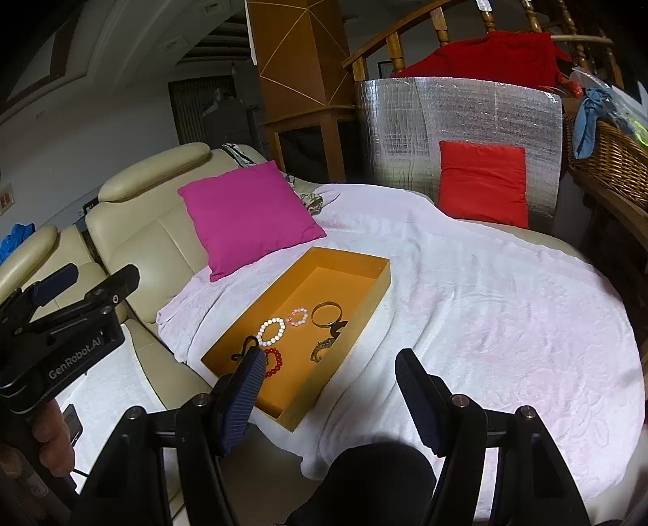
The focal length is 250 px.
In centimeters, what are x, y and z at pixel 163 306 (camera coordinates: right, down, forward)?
(-51.6, 6.7, 66.1)

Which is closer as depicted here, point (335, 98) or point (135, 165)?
point (135, 165)

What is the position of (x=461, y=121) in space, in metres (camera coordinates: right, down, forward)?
(0.599, -0.737, 0.823)

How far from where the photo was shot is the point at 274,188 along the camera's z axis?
2.610 feet

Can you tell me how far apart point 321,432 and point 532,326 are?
431 mm

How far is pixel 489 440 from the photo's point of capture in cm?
6.2

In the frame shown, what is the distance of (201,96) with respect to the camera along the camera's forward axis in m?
3.232

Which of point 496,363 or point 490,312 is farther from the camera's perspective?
point 490,312

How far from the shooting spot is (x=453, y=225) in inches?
28.93

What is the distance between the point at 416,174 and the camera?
43.99 inches

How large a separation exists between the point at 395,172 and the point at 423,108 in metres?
0.383

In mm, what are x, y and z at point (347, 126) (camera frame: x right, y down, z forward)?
(96, -792, 1056)

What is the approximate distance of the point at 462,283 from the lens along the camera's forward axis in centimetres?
49.3

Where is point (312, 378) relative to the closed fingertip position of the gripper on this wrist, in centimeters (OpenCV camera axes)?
(-2.3, 9.7, 21.0)

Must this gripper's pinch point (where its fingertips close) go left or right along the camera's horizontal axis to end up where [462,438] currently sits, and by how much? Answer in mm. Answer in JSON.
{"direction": "right", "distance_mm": 41}

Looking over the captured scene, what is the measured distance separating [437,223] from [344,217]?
0.327 m

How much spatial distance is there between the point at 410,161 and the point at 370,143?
0.753 feet

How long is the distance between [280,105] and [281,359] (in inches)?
47.58

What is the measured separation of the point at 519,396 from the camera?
0.267 meters

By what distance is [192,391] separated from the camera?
1.482 ft

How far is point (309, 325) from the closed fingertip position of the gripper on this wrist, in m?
0.352

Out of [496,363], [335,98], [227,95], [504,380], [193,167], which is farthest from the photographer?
[227,95]

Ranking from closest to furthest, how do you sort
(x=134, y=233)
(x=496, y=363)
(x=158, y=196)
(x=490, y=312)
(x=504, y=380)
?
(x=504, y=380) < (x=496, y=363) < (x=490, y=312) < (x=134, y=233) < (x=158, y=196)

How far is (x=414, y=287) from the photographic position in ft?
1.680

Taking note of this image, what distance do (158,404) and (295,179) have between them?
1.044m

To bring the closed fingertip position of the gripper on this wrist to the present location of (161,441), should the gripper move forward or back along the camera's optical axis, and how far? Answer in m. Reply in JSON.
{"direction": "back", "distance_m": 0.068}

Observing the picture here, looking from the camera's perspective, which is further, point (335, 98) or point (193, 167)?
point (335, 98)
